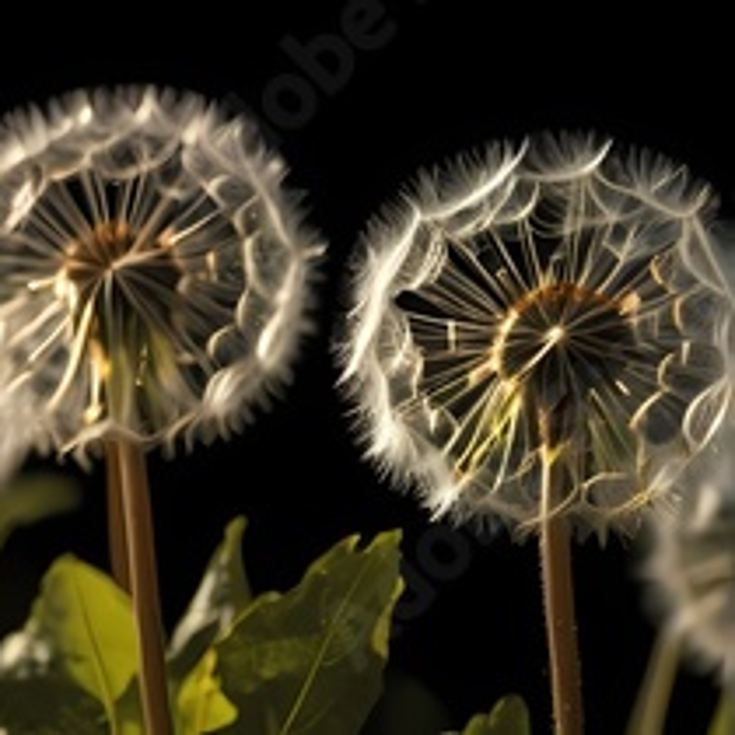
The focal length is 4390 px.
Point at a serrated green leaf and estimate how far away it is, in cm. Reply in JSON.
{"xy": [211, 603], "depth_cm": 47.8}
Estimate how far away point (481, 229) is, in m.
0.423
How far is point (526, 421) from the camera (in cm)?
41.5
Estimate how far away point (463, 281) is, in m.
0.421
